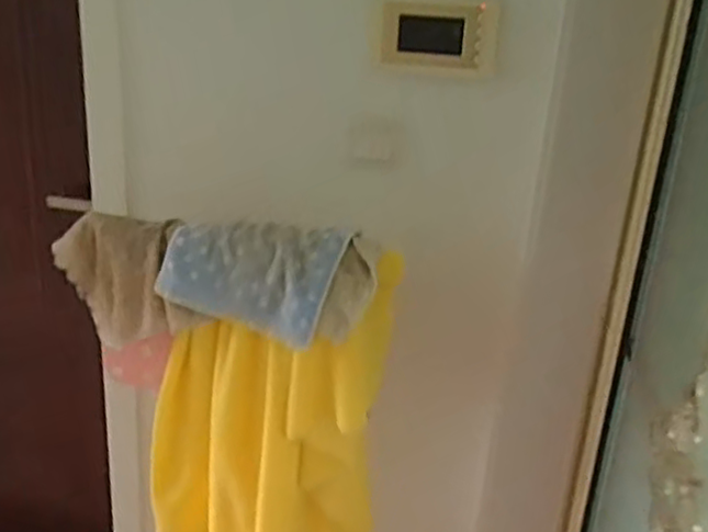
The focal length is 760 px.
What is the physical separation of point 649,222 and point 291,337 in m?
0.481

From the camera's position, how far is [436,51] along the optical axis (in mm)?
1102

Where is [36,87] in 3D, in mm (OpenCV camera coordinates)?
(-611, -345, 1452)

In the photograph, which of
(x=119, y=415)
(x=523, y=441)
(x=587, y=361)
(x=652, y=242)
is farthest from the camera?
(x=119, y=415)

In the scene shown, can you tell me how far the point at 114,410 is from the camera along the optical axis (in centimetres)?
145.7

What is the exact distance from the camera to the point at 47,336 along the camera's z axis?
1686 mm

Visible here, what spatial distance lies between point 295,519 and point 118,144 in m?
0.665

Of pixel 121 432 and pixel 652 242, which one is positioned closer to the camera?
pixel 652 242

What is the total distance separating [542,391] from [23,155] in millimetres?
1107

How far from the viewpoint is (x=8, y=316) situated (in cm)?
170.5

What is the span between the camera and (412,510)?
1336 millimetres

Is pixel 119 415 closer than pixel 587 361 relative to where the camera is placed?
No

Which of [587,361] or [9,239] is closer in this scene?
[587,361]

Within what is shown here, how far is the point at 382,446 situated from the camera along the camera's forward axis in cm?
134.4

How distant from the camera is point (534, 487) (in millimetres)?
1231

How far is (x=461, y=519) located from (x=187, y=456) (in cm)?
47.8

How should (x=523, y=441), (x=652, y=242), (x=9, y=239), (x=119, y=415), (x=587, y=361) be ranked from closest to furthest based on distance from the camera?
1. (x=652, y=242)
2. (x=587, y=361)
3. (x=523, y=441)
4. (x=119, y=415)
5. (x=9, y=239)

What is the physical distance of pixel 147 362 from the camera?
1267 mm

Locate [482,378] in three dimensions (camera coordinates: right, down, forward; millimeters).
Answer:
(207, 183, 1224)

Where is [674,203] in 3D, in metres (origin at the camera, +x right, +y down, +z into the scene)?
(0.343, -0.067, 0.808)

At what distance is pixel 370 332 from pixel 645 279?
36.6 centimetres

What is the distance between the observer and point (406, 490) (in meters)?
1.335

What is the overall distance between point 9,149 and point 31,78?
0.556 feet
